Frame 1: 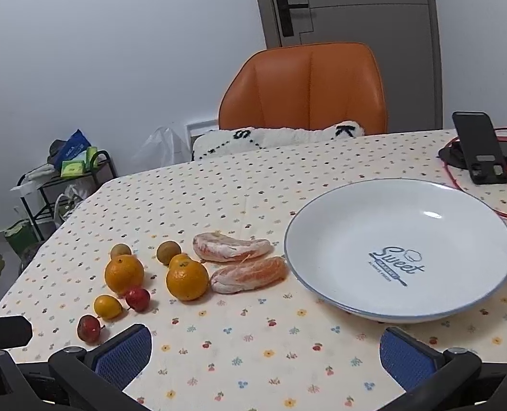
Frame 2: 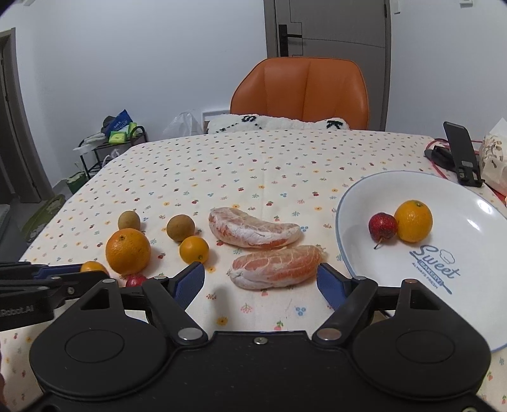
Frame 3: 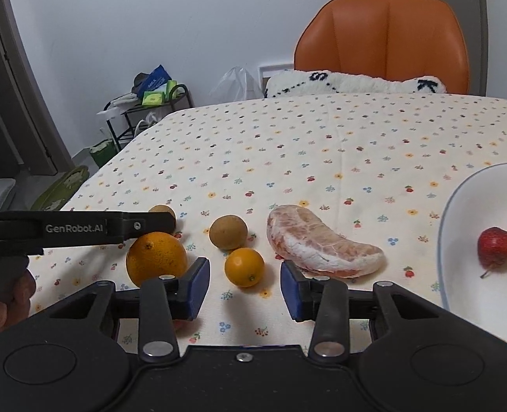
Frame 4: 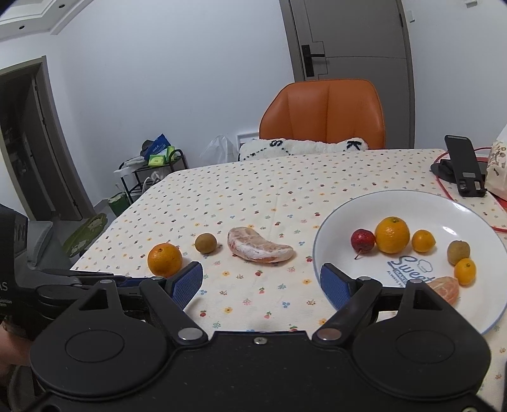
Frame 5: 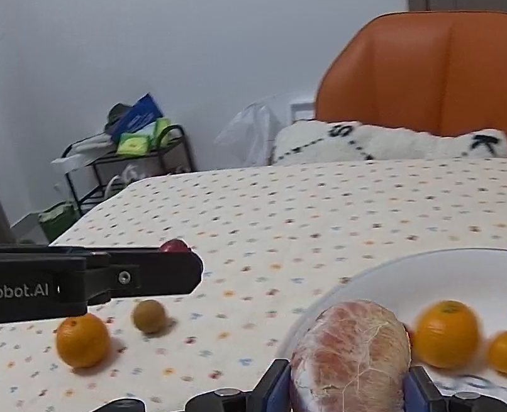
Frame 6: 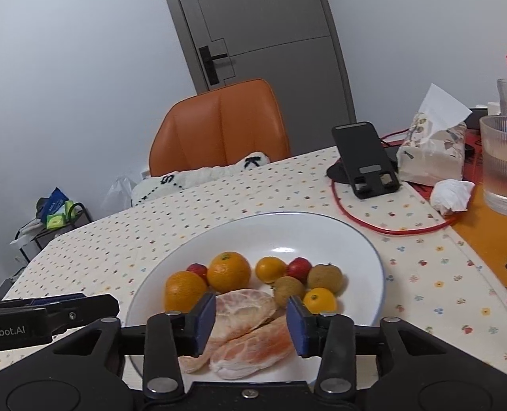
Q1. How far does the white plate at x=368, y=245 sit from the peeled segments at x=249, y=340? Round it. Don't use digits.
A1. twelve centimetres

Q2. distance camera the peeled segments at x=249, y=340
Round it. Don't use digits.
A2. eighteen centimetres

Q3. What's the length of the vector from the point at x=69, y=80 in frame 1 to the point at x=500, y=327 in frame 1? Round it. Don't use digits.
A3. two hundred twenty-one centimetres

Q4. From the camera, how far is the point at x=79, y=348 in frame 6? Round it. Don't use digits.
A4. seven centimetres

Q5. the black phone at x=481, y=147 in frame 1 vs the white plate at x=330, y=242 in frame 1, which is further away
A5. the black phone

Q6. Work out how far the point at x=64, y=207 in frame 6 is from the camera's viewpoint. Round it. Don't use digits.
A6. one hundred seventy-three centimetres

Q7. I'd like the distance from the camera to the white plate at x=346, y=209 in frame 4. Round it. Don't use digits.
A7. twenty-five centimetres

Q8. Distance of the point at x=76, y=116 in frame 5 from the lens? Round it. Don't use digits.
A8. two hundred thirty-four centimetres

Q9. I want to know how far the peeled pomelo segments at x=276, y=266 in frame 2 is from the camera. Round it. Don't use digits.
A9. sixteen centimetres

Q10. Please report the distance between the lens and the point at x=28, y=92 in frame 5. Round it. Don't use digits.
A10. two hundred forty centimetres

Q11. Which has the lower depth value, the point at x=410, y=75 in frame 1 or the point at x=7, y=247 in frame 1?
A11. the point at x=410, y=75 in frame 1

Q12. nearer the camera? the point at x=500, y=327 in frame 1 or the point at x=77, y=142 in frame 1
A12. the point at x=500, y=327 in frame 1

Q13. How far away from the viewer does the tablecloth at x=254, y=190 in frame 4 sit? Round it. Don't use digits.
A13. forty-two centimetres

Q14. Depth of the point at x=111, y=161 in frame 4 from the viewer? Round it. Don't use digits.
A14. two hundred thirteen centimetres

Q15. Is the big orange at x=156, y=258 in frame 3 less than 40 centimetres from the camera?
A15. yes

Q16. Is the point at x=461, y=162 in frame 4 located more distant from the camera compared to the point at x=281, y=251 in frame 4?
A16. yes

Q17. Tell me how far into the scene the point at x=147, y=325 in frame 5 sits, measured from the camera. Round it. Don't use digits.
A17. thirty-four centimetres

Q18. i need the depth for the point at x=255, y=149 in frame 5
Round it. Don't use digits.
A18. one hundred seventy-five centimetres

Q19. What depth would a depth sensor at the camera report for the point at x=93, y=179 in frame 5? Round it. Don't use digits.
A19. two hundred thirty-four centimetres

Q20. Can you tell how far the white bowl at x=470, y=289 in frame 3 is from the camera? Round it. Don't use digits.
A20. thirteen centimetres

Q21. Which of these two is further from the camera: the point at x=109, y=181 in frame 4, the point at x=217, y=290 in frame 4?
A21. the point at x=109, y=181 in frame 4

